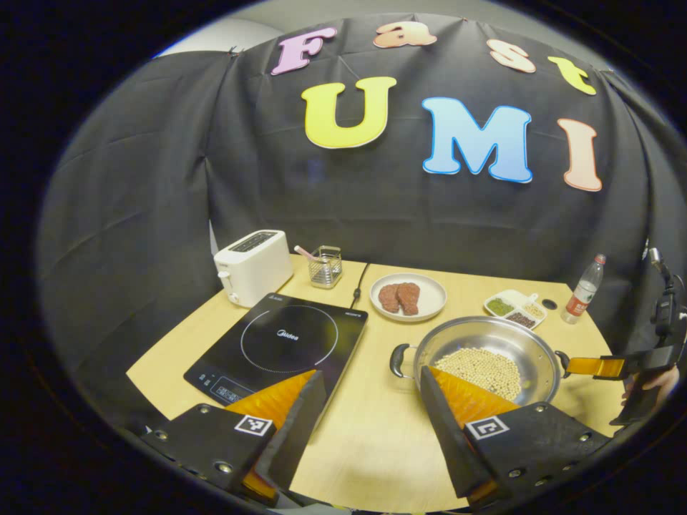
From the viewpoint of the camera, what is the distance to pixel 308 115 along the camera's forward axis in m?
0.671

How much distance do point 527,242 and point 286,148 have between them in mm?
973

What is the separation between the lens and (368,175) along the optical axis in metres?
0.723

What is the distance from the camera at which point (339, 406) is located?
1.049 ft

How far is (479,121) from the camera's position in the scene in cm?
51.4

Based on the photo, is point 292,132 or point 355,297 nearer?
point 355,297

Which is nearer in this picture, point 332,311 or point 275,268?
point 332,311

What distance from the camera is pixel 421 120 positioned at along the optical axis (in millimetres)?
580

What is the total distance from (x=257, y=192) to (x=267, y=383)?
2.665 ft

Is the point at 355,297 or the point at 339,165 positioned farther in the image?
the point at 339,165

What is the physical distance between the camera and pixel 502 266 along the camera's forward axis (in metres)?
0.691

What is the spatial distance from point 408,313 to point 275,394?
1.564ft

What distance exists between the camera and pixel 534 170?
51.2 centimetres

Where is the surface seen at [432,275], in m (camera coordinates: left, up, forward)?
(-0.303, -0.071, 0.737)

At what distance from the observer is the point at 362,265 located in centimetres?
83.6

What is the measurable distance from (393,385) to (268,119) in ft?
3.426

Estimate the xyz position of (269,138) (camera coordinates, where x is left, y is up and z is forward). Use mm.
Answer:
(310, 529, 759)
